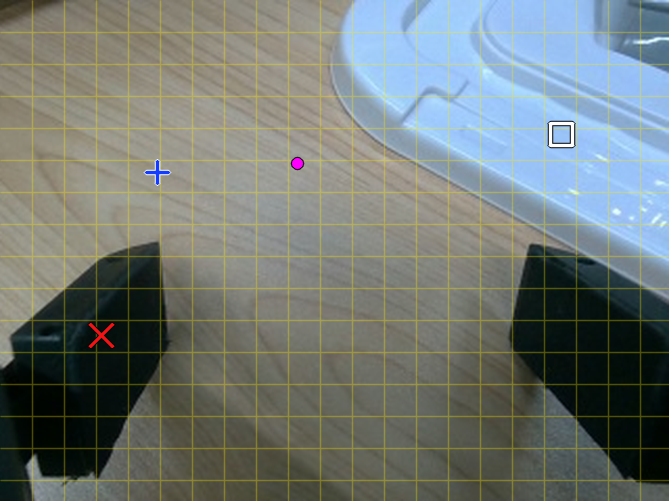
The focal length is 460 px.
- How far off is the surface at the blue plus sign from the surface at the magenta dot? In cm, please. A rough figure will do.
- 4 centimetres.
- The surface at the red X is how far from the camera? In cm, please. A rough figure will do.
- 6 centimetres.
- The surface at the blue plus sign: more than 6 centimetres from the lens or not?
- Yes.
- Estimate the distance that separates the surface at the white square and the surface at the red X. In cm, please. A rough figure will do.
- 12 centimetres.
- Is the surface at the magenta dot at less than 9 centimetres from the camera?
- No.
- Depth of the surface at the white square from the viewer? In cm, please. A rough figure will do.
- 13 centimetres.
